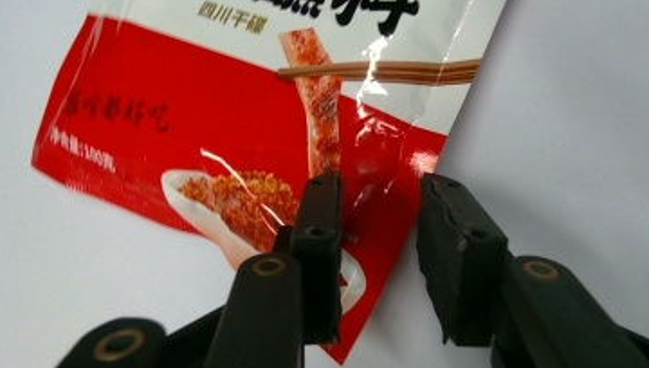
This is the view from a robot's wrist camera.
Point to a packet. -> (231, 94)
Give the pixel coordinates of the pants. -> Pants not found.
